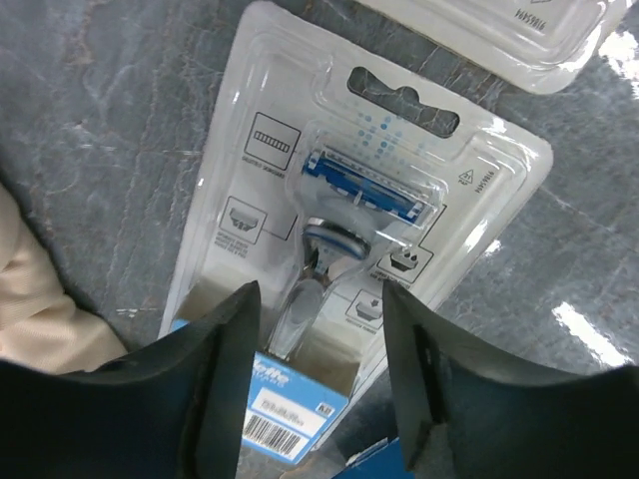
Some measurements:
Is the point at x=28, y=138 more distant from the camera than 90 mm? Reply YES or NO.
YES.
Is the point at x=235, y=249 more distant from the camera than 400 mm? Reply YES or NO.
NO.
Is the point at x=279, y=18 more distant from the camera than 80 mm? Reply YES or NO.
YES.
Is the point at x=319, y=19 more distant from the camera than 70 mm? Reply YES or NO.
YES.
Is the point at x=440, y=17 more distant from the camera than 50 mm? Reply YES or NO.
YES.
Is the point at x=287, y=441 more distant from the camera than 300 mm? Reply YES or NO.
NO.
